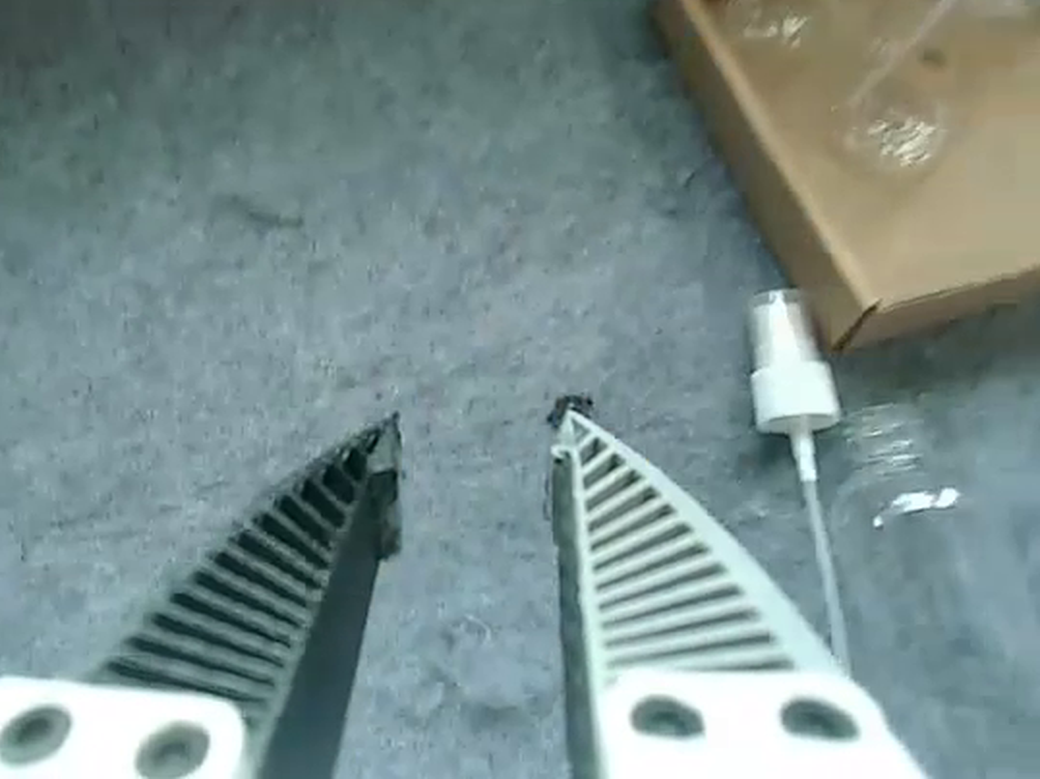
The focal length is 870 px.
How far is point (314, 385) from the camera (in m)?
0.30
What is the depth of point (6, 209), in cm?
35.1
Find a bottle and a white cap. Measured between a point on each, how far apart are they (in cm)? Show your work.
Bottle: at (934, 565), depth ≈ 25.0 cm
White cap: at (791, 377), depth ≈ 25.5 cm
Offset in the image plane ≈ 6.6 cm
Depth offset = 25.5 - 25.0 = 0.5 cm
Straight-line distance = √(offset in the image plane² + depth offset²) = √(6.6² + 0.5²) = 6.6 cm
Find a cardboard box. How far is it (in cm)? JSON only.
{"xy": [890, 256], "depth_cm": 28.3}
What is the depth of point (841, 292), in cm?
24.7
